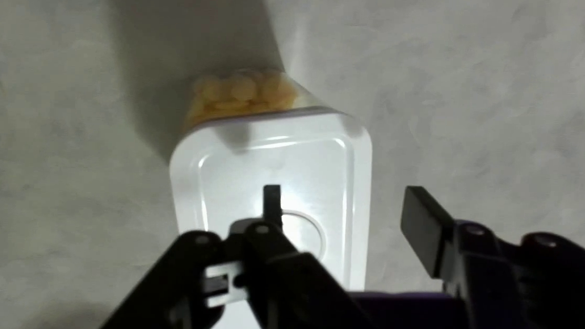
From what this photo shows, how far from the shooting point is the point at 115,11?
0.971 ft

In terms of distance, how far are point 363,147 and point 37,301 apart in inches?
15.05

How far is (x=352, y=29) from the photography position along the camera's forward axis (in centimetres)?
34.3

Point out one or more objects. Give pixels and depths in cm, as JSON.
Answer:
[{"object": "round button", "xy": [307, 233], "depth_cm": 21.7}]

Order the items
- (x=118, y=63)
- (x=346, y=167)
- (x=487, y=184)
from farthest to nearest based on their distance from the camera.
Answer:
1. (x=487, y=184)
2. (x=118, y=63)
3. (x=346, y=167)

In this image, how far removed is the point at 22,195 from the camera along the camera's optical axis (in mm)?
339

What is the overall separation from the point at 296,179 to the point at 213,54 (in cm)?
17.4

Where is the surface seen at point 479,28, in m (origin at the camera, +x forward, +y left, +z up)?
(0.369, -0.175, 0.128)

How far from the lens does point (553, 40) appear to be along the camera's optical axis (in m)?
0.393

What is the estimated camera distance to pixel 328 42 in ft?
1.123

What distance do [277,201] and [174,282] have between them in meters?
0.058

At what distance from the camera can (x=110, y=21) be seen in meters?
0.298

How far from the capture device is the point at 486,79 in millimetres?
393

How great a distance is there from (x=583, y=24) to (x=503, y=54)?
88 mm

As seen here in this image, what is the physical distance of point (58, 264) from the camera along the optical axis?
0.375 m

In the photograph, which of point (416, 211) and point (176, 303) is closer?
point (176, 303)

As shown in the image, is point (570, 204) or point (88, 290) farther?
point (570, 204)

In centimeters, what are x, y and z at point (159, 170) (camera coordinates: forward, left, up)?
(35.7, 12.5, -0.5)
